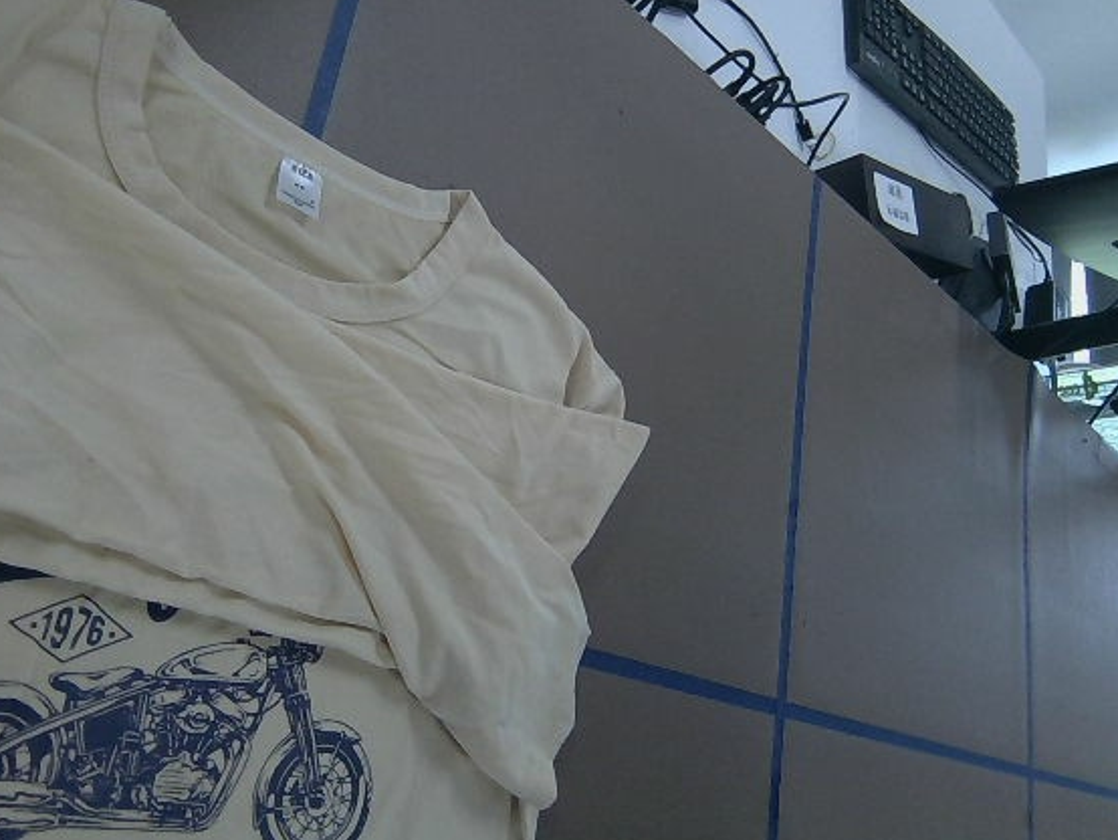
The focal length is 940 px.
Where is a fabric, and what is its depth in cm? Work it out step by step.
Position in the image: (212, 390)
Endpoints: (172, 816), (272, 113)
Size in pixels = sqrt((272 - 172)^2 + (816 - 113)^2) = 710 px
Physical size ≈ 28.2 cm
Depth = focal length * physical size / size in pixels = 940 * 28.2 / 710 = 37.3 cm
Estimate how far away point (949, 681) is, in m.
0.756
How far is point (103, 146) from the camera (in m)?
0.354
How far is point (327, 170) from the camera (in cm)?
42.2
